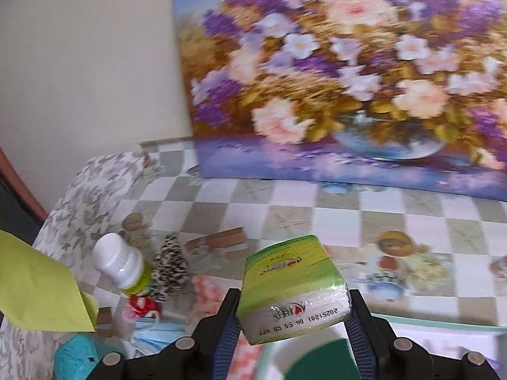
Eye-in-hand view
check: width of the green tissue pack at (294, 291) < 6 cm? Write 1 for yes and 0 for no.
1
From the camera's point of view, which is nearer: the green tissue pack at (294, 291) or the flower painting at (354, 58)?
The green tissue pack.
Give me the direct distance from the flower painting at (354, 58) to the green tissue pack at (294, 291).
30.9 cm.
